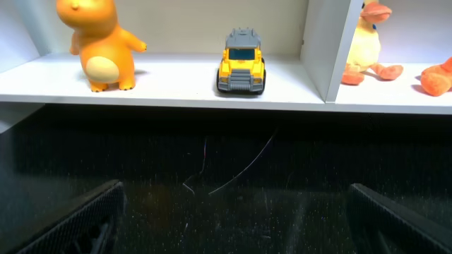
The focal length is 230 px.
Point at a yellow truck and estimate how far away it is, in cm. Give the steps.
Location: (241, 63)
Edge pixels: (240, 91), (244, 28)
Size in the image = sqrt((244 - 240)**2 + (91 - 28)**2) = 63 px
Actual size ~ 8.2 cm
Depth = focal length * actual size / size in the image = 230 * 8.2 / 63 = 29.9 cm
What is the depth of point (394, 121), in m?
0.42
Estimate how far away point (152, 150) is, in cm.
35.9
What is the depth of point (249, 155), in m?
0.35
